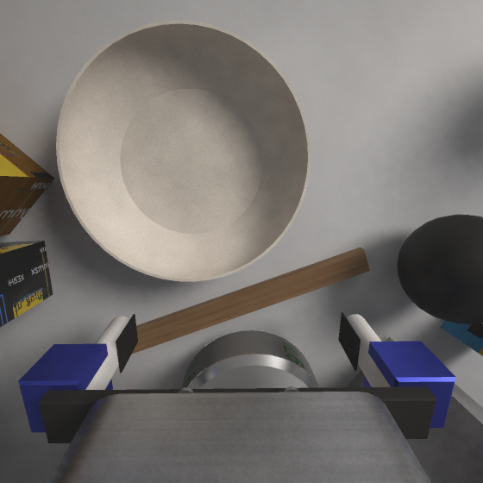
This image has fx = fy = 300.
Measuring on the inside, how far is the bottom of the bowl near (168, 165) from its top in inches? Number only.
0.9
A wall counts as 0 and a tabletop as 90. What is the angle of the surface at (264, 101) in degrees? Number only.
53
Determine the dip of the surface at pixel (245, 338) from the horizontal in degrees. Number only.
90
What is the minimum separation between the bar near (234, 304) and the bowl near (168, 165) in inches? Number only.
1.0
